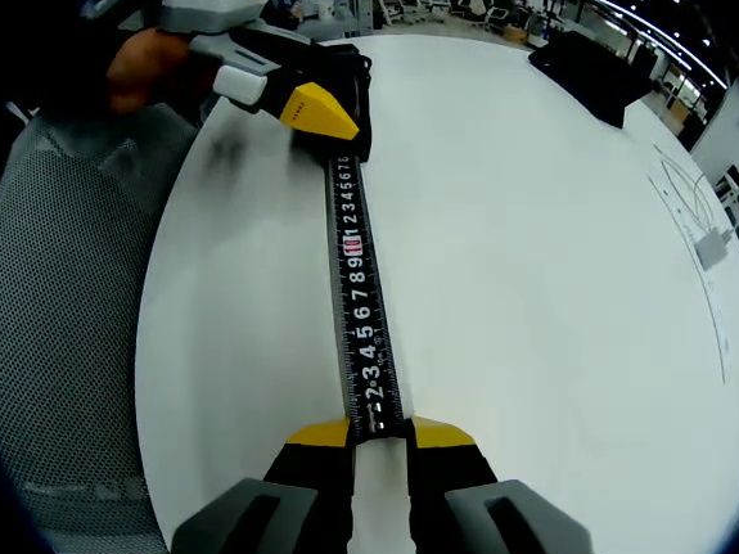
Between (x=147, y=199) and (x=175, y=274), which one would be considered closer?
(x=175, y=274)

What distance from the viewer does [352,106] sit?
0.156 metres

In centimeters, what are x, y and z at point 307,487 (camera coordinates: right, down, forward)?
(-1.8, 5.9, 5.8)

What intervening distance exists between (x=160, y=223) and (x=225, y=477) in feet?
0.708

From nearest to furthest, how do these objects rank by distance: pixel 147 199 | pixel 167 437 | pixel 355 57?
pixel 167 437 → pixel 355 57 → pixel 147 199

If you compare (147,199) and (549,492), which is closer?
(549,492)

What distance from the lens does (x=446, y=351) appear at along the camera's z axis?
0.136m

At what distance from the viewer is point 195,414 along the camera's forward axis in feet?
0.407

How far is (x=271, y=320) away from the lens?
0.486 feet

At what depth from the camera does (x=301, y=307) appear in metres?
0.151

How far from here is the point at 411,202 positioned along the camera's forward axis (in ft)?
0.589

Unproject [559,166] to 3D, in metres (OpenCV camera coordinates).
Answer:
(0.180, -0.109, 0.199)

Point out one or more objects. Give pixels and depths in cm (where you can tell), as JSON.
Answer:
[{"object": "case", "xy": [330, 80], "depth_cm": 14.5}, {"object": "grey mesh chair", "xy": [68, 324]}, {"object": "blade", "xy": [356, 265], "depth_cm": 14.4}]

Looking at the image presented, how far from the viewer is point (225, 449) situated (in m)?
0.116

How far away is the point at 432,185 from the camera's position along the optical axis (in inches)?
7.32

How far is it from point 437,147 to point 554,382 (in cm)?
19.5

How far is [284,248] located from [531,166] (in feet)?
0.704

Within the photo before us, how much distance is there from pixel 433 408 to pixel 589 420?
0.347 feet
